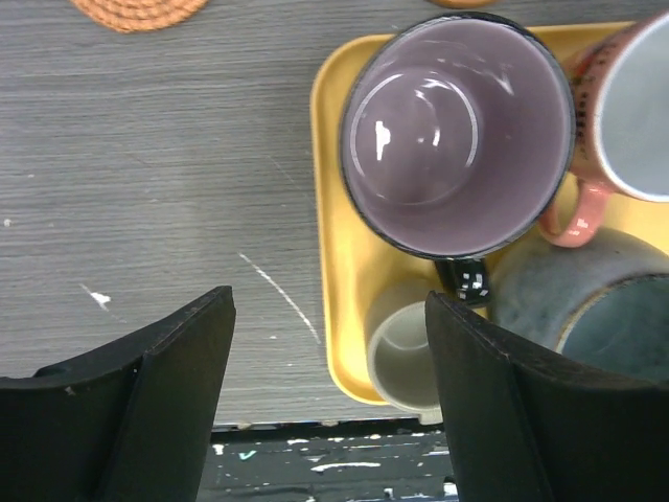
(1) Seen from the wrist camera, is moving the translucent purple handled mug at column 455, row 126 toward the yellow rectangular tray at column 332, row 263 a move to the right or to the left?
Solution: Left.
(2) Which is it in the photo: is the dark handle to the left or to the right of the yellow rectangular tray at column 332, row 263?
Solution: Right.
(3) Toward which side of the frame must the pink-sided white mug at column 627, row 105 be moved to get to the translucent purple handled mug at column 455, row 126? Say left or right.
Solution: Left.
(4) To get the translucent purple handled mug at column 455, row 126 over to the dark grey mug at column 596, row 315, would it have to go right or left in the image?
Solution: Right.
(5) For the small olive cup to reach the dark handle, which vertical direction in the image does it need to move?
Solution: Up.
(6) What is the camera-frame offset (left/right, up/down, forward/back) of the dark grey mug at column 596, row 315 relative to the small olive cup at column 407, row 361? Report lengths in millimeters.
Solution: 116 mm right, 28 mm up, 1 mm back.
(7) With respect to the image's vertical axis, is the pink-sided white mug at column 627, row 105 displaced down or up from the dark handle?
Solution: Up.
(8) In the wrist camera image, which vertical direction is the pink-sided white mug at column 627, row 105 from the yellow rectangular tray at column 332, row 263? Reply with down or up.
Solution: Up.
